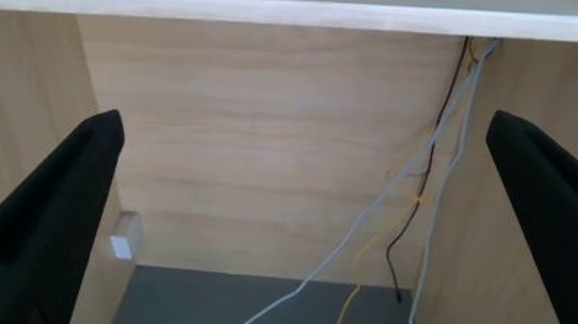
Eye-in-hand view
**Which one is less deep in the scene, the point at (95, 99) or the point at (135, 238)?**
point at (95, 99)

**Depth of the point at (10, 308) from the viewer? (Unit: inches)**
2.8

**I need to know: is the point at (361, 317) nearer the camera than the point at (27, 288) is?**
No.

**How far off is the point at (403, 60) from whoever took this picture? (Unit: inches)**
32.5

